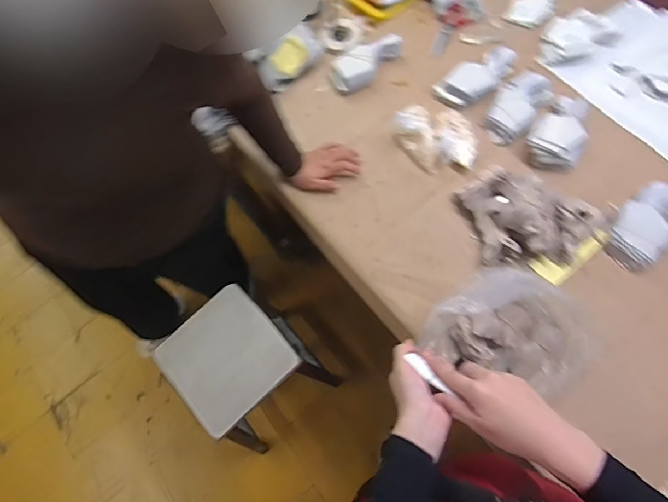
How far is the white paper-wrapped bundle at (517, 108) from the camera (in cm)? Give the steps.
Edge pixels: (540, 74), (492, 141)
Physical size ≈ 18.0 cm
Size in the image = √((540 − 492)² + (141 − 74)²) = 82 px
Focal length ≈ 430 px
Depth = focal length × physical size ÷ size in the image = 430 × 18.0 ÷ 82 = 94.4 cm
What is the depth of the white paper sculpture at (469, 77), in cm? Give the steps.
Edge pixels: (439, 101), (514, 51)
Physical size ≈ 20.4 cm
Size in the image = √((514 − 439)² + (101 − 51)²) = 90 px
Depth = focal length × physical size ÷ size in the image = 430 × 20.4 ÷ 90 = 97.5 cm
